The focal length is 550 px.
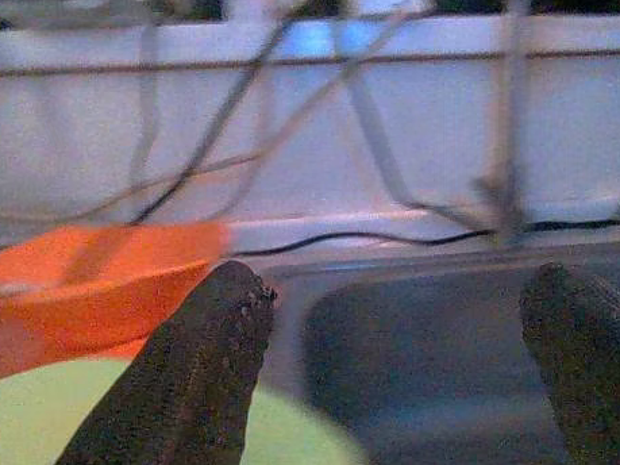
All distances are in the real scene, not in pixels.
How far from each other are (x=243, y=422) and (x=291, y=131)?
0.502 m

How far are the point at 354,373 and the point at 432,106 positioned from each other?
0.950 ft

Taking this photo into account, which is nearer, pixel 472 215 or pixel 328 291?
pixel 328 291

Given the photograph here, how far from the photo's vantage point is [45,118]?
1.867 feet

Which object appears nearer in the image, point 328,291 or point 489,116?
point 328,291

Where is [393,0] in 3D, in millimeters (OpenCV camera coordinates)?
(79, -218, 517)

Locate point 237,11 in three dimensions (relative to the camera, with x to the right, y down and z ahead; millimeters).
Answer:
(-74, -228, 581)

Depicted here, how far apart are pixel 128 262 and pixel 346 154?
0.810ft

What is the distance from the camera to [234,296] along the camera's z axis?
8.9cm

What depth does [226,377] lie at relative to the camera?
0.079 m

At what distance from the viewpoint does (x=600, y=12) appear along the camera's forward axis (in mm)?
557

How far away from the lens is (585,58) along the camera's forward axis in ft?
1.892

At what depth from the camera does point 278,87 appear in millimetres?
561

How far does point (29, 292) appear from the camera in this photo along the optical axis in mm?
339

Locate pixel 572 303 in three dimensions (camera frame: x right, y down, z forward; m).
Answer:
(0.041, 0.011, 0.083)

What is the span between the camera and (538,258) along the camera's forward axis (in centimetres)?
54.2

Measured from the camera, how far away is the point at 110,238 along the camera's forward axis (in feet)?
1.622

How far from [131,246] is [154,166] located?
0.383ft

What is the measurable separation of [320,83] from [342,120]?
0.145 ft

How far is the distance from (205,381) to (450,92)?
21.81 inches
